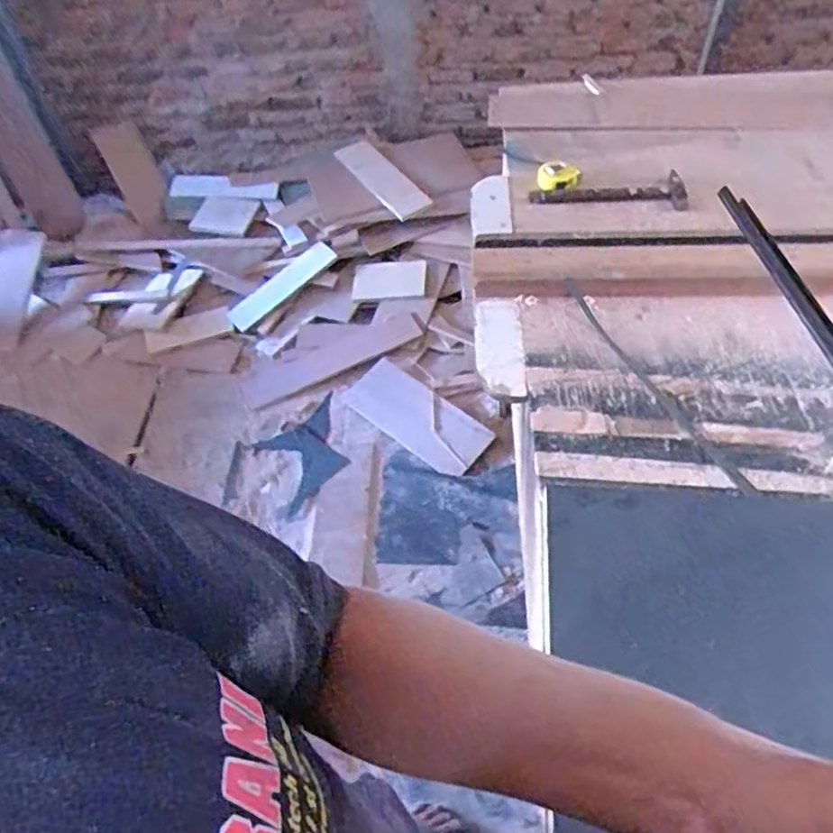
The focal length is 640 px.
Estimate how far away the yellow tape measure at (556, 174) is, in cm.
122.7
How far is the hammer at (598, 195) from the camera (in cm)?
120.6
